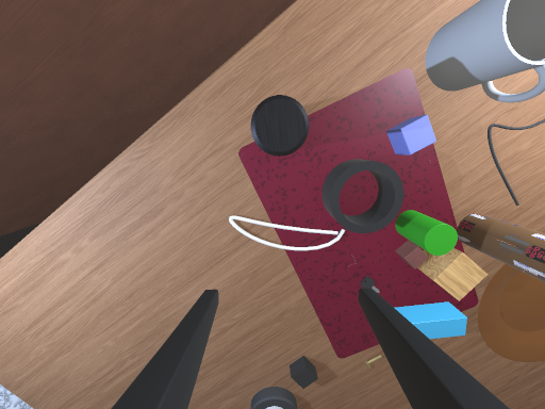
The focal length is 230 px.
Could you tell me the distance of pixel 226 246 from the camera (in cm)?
37.8

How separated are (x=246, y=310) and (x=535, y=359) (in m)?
0.533

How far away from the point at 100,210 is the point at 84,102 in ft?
0.601

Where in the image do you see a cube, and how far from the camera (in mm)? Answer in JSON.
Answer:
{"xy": [411, 135], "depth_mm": 306}

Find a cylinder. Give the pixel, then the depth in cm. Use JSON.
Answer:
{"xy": [427, 232], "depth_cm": 30.4}

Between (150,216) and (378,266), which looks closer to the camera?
(150,216)

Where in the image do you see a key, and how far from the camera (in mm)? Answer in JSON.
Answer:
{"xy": [368, 283], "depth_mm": 396}

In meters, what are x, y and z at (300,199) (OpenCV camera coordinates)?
(0.044, -0.007, 0.362)

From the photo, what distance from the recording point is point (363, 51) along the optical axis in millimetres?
317

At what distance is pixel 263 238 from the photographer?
0.376 m

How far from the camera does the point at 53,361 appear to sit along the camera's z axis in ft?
1.381

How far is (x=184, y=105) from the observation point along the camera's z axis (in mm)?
327

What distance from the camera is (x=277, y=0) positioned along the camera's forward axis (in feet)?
1.718

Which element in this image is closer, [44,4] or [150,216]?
[44,4]

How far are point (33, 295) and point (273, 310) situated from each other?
0.401 m

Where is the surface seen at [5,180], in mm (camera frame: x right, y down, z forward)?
(-476, -43, 417)

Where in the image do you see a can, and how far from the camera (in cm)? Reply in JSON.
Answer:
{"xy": [279, 125], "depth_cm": 20.8}

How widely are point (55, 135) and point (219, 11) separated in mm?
362

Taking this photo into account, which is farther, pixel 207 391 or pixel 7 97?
pixel 207 391

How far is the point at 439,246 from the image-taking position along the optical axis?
0.308 meters

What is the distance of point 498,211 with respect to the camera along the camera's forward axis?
1.234 feet
